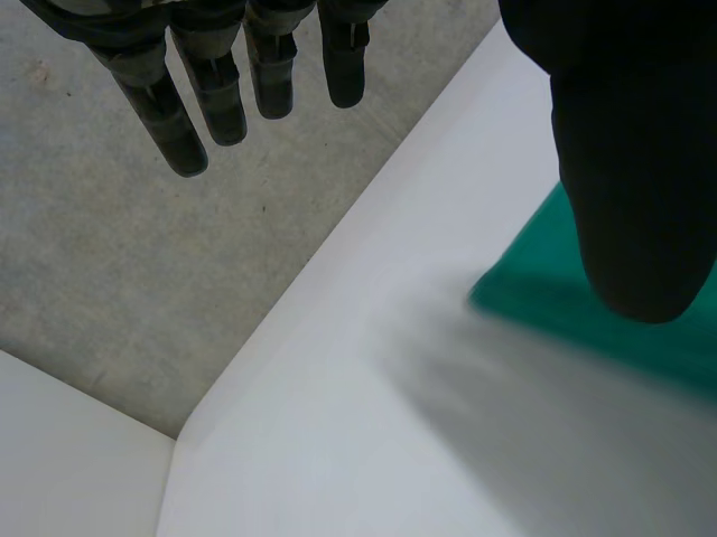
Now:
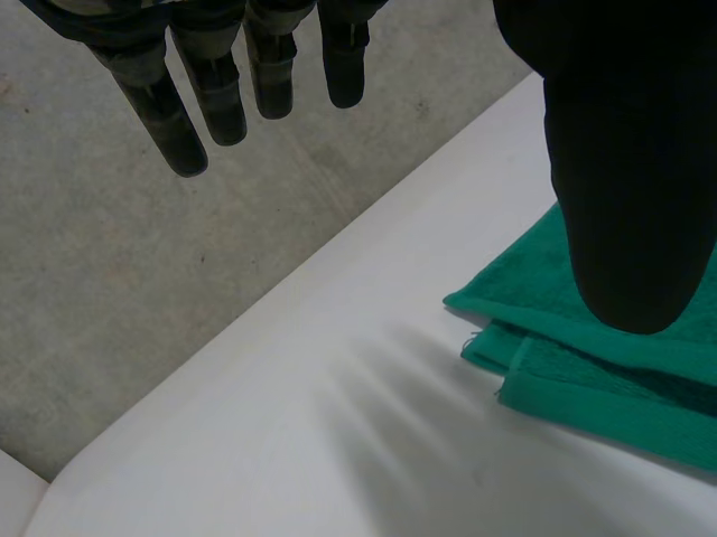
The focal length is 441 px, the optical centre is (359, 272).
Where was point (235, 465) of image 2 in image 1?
[349, 377]
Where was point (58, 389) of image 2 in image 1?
[162, 356]
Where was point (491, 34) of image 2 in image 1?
out of view
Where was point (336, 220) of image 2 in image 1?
[386, 143]
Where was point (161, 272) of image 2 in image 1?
[228, 229]
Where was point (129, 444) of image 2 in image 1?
[237, 391]
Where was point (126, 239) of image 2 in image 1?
[188, 203]
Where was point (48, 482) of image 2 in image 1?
[174, 439]
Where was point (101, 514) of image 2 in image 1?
[230, 449]
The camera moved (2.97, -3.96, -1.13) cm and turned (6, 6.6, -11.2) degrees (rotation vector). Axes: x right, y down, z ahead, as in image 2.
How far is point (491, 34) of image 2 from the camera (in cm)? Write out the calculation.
Same point in image 1: out of view, so can't triangulate
Depth ≈ 74.0 cm
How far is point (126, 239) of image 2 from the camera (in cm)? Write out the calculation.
Same point in image 1: (188, 203)
Lens distortion: small
Without the rotation = (188, 203) rotated by (-6, -6.6, 11.2) degrees = (143, 209)
Disparity in y = 209 - 239 = -30 px
Pixels from centre = 209 - 272 = -63 px
Depth = (focal length · move down - pixels from centre · move ahead) / disparity = (441 · (-3.96) - (-63) · (-1.13)) / (-30) = (-1746.36 - 71.19) / (-30) = -1817.55 / (-30) = 60.6 cm
